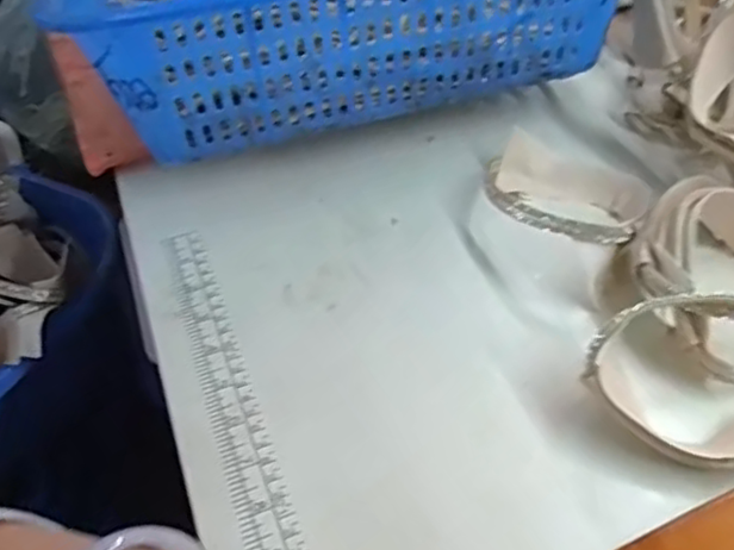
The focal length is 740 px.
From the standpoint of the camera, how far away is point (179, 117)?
0.46 metres

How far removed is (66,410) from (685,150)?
0.49 m

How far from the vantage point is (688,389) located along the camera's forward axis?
0.39 m

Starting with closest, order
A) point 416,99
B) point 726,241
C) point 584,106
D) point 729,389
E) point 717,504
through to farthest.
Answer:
point 717,504 < point 729,389 < point 726,241 < point 416,99 < point 584,106

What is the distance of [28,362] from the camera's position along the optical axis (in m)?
0.56

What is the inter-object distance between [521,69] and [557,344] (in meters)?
0.20

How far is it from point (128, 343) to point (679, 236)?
1.336 feet

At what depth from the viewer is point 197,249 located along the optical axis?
47.9 cm

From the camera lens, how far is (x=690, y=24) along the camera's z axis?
53.0 centimetres

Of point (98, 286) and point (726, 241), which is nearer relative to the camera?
point (726, 241)

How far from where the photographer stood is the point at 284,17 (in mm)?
435

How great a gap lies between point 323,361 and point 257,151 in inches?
6.16

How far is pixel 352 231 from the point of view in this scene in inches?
18.74

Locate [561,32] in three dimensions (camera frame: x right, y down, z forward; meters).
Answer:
(0.131, -0.163, 0.492)

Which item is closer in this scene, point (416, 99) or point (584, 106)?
point (416, 99)

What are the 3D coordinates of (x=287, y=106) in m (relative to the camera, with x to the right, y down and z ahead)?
(-0.051, -0.109, 0.482)

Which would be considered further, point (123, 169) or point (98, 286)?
point (98, 286)

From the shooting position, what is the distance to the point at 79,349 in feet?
1.90

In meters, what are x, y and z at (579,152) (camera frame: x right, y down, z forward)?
(0.153, -0.088, 0.529)

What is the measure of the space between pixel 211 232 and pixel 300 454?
168mm

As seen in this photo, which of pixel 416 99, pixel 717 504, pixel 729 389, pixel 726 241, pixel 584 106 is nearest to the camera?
pixel 717 504

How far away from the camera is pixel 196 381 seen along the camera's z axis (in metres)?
0.41

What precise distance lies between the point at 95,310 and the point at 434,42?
32.5cm
